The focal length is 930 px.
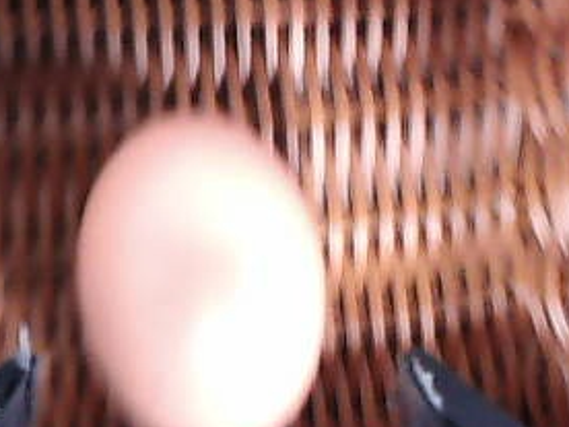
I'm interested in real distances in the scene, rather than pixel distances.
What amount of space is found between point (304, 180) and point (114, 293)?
0.051m

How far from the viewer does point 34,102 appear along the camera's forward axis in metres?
0.182

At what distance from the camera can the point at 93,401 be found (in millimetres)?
190

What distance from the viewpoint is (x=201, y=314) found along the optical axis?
153mm

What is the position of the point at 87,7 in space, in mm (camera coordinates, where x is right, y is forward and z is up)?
(-39, 182, 41)

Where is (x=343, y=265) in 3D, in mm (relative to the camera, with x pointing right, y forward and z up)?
(12, 197, -11)

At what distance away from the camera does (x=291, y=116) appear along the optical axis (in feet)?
0.622

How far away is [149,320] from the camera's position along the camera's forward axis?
15.6 cm

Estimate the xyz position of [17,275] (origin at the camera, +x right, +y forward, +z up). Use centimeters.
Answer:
(-5.3, 18.4, -1.2)

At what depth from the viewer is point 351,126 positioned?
0.637 feet

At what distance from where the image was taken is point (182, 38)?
18.6 centimetres

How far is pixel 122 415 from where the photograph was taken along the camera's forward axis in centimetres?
19.2

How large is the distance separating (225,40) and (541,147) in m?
0.069

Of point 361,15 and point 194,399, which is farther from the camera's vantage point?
point 361,15

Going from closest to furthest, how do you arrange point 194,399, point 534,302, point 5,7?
point 194,399, point 5,7, point 534,302

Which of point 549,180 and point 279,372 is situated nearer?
point 279,372

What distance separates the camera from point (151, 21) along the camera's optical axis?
185 millimetres

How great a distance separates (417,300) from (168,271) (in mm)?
67

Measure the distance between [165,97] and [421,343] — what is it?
7.5 cm

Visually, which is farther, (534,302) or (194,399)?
(534,302)

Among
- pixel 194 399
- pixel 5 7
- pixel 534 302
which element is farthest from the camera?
pixel 534 302

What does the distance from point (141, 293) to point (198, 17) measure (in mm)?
61
